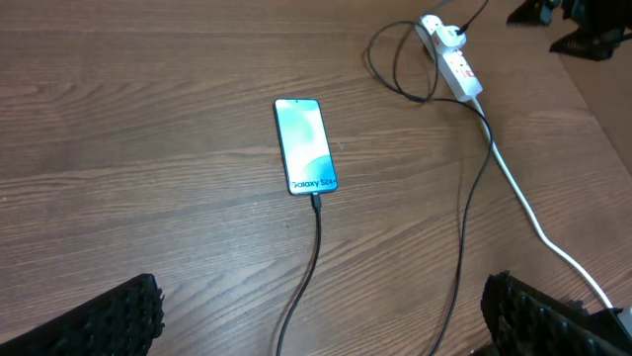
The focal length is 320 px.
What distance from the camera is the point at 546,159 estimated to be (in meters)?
0.688

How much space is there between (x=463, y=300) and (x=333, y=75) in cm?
42.7

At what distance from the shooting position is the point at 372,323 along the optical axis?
17.00 inches

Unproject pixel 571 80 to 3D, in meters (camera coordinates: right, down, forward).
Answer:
(0.680, -0.262, 0.848)

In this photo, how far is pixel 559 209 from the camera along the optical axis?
25.38 inches

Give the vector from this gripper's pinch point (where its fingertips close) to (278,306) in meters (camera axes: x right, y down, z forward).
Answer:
(-0.046, 0.125, 0.305)

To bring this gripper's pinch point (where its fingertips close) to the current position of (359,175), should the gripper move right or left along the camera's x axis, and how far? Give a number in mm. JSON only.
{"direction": "right", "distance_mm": 70}

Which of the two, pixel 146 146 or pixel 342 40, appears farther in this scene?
pixel 342 40

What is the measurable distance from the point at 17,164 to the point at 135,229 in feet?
0.488

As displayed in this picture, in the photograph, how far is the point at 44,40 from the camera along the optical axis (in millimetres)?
425

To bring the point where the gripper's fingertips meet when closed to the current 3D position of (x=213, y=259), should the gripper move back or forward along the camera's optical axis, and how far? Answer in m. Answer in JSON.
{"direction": "forward", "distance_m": 0.300}

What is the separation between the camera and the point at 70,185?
14.64 inches

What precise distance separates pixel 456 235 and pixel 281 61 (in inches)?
16.31

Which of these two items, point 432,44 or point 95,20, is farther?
point 432,44

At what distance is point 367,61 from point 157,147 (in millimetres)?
406

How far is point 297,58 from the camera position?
1.832 ft

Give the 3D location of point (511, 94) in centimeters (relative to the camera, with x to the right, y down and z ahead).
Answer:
(44.7, -19.4, 73.3)

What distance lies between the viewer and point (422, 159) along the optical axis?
56.8cm

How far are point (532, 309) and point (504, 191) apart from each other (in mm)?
618

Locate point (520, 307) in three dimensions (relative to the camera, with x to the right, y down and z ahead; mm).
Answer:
(48, 30, 74)

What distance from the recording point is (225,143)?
1.496ft

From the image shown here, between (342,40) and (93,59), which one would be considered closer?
(93,59)

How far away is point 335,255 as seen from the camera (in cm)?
45.0

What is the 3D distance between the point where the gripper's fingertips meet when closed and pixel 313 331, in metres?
0.347

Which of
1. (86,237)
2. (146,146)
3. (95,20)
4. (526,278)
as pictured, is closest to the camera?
(86,237)

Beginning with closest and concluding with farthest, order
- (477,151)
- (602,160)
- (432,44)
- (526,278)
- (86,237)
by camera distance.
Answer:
1. (86,237)
2. (526,278)
3. (477,151)
4. (432,44)
5. (602,160)

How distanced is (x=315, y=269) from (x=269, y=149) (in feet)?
0.602
